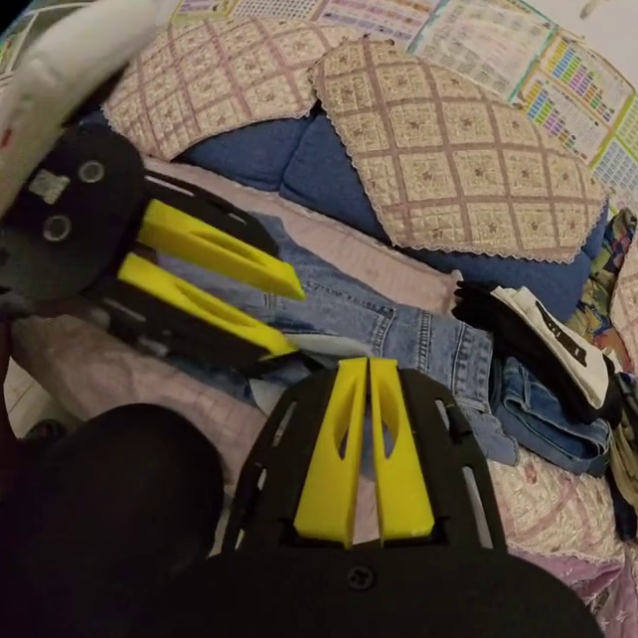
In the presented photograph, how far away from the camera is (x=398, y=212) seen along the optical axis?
93.4 centimetres

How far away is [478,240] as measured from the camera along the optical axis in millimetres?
889

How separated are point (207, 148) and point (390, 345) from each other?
43.33 inches

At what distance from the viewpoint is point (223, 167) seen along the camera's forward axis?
3.506 ft

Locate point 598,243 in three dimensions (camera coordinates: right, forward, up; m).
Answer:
(1.269, 0.865, 0.431)

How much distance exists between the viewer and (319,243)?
32.60 inches

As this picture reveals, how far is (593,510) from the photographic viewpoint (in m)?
0.333

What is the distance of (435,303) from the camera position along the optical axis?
76.7cm

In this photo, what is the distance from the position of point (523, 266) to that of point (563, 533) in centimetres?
91.9

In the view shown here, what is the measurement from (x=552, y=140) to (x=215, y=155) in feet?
4.566

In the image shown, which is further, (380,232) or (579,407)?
(380,232)

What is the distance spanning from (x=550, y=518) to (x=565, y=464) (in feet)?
0.435

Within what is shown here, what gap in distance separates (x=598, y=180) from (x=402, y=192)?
0.996 meters

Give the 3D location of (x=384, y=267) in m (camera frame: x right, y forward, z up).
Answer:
(0.197, 0.854, 0.162)

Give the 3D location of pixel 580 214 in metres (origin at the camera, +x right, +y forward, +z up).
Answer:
(1.064, 0.811, 0.514)

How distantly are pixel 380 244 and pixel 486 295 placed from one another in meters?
0.493

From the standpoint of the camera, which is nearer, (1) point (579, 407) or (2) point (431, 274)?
(1) point (579, 407)

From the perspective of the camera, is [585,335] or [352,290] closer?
[352,290]

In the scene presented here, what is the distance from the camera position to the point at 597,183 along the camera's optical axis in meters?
0.794

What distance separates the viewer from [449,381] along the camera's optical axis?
1.453 feet

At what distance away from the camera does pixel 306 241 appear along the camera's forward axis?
0.813 m
